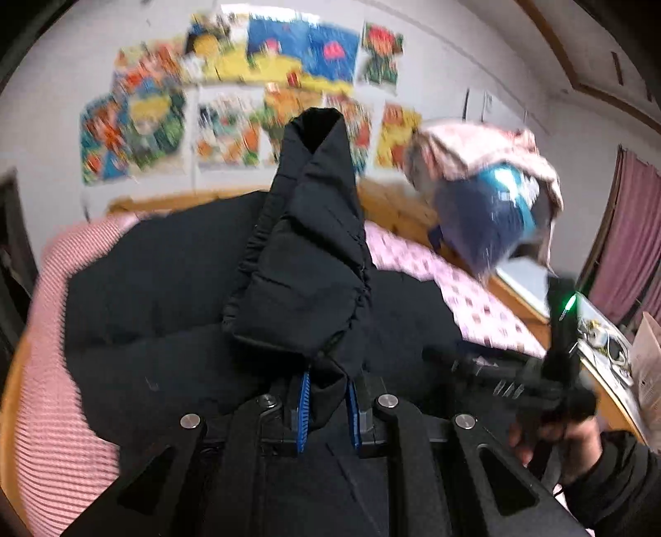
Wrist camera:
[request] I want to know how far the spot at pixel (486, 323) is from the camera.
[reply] 0.455 m.
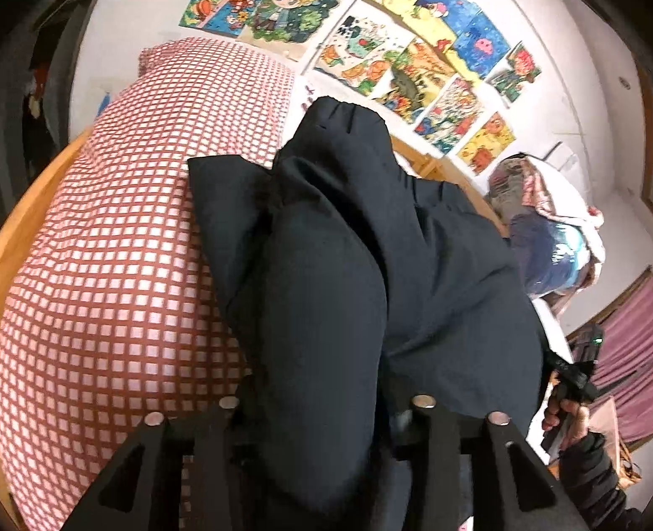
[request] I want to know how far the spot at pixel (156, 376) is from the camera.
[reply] 0.102 m.
